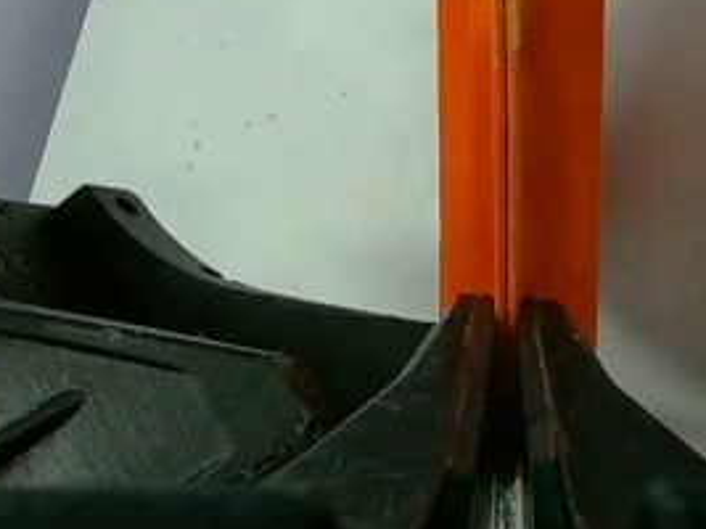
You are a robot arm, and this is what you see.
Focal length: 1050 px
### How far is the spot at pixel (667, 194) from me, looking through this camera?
That's 29.5cm.

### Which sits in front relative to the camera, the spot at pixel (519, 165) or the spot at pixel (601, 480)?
The spot at pixel (601, 480) is nearer the lens.

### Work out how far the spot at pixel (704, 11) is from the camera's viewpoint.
Around 29.4cm.

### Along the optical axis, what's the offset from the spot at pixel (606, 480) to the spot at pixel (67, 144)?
Just about 56.9cm.

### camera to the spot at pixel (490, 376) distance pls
About 12.8cm.

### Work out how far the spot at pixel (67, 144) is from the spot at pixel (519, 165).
Somewhere around 55.5cm.

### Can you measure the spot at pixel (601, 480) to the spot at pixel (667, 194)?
Straight line: 23.0cm.

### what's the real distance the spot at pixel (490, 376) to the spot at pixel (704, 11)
About 20.8cm apart.

